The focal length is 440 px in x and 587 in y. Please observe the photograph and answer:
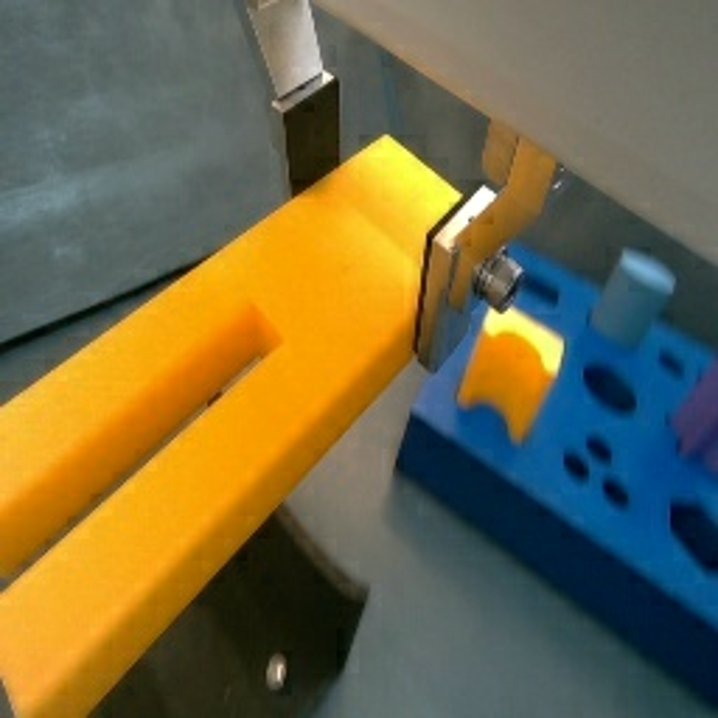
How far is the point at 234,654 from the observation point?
231 mm

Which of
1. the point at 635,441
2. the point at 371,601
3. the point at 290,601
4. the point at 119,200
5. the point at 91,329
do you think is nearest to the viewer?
the point at 290,601

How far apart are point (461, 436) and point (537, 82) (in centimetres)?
24.0

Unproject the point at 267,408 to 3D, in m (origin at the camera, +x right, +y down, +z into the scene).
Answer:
(-0.020, 0.009, 0.103)

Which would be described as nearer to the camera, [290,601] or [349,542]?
[290,601]

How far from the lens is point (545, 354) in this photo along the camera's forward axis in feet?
0.878

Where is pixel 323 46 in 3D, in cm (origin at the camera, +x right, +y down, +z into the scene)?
(-3.3, -28.8, 53.4)

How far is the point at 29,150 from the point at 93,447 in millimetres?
335

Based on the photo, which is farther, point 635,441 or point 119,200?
point 119,200

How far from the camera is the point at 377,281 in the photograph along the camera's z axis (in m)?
0.122

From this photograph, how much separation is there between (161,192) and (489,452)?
1.070 ft

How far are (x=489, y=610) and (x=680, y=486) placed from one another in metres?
0.148

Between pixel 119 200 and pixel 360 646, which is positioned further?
pixel 119 200

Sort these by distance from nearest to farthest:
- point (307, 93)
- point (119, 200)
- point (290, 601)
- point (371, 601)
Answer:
1. point (307, 93)
2. point (290, 601)
3. point (371, 601)
4. point (119, 200)

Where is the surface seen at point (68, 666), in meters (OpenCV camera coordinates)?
(-0.052, 0.042, 0.079)

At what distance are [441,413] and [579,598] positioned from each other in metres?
0.127

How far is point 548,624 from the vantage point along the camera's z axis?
0.278m

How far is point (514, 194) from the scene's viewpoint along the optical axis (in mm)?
95

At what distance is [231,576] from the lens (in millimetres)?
254

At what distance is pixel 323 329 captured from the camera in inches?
4.48

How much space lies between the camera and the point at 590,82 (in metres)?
0.056

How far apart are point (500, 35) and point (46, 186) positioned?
0.389 m

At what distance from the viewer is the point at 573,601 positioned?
288 millimetres
